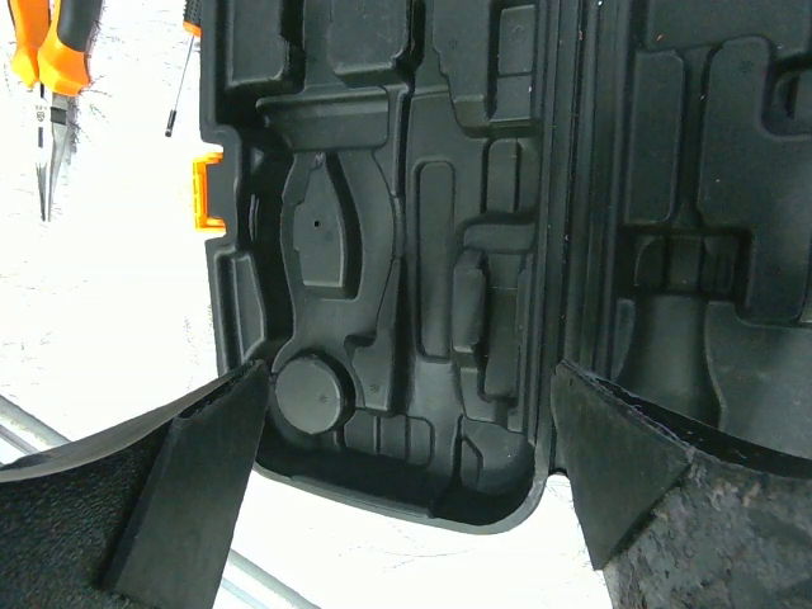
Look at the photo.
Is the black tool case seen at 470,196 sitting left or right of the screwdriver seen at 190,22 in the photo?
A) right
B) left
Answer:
A)
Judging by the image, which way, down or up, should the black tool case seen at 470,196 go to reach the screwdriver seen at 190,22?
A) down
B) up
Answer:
B)
